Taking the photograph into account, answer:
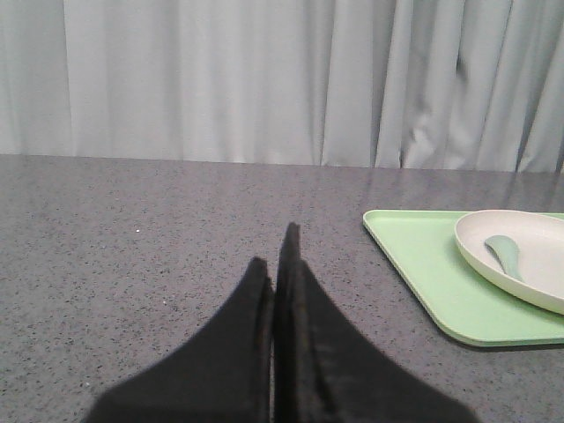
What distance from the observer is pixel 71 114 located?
73.8cm

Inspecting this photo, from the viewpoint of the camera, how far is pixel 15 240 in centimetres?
48.8

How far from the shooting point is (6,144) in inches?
29.20

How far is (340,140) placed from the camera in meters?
0.834

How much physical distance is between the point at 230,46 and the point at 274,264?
16.76 inches

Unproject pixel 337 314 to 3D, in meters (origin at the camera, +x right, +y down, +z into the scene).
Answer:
(0.011, 0.025, 0.090)

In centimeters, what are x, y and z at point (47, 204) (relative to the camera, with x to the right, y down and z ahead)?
(-31.4, 1.7, 58.0)

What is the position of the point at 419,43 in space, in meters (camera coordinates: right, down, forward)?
(0.255, -0.275, 0.807)

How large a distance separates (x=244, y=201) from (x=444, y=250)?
287 millimetres

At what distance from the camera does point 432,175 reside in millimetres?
854

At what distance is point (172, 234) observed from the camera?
20.91 inches

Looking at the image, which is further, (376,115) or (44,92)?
(376,115)

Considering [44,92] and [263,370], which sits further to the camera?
[44,92]

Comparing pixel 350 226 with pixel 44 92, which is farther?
pixel 44 92

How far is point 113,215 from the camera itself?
56.6cm

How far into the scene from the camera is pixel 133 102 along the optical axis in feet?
2.458

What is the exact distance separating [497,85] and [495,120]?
0.230 feet

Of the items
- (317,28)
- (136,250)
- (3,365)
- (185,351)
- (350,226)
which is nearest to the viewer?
(185,351)

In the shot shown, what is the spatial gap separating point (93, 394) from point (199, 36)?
0.584 m

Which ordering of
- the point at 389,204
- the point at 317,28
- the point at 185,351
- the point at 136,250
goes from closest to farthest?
the point at 185,351
the point at 136,250
the point at 389,204
the point at 317,28

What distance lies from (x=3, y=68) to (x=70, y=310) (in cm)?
50.5

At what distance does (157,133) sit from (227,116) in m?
0.129

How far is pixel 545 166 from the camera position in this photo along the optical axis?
92.7 centimetres
